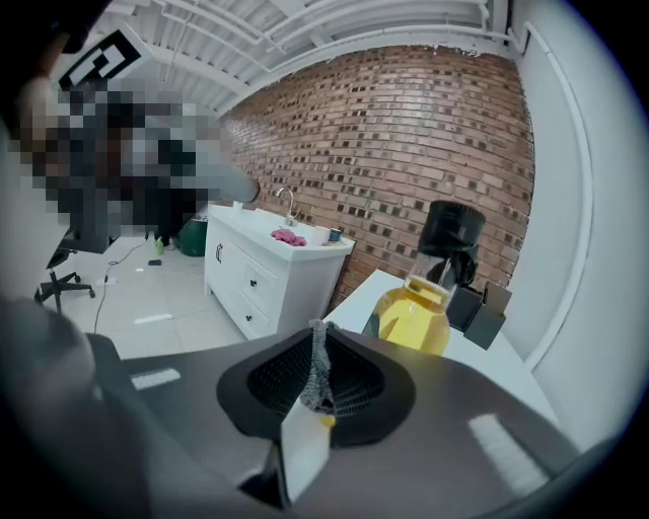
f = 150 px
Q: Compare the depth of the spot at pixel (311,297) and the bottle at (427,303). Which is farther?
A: The spot at pixel (311,297)
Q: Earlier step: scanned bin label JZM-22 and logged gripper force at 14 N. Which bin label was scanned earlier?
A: JZM-22
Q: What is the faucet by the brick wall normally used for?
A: Dispensing water for washing
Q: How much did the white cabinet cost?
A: I can't tell the cabinet's price from the photo.
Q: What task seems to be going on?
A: The gripper seems to be handling a white object with a grey, fuzzy strip above a dark surface, but the exact task isn't clear.
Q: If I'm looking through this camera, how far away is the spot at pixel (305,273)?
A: Approximately 598 mm
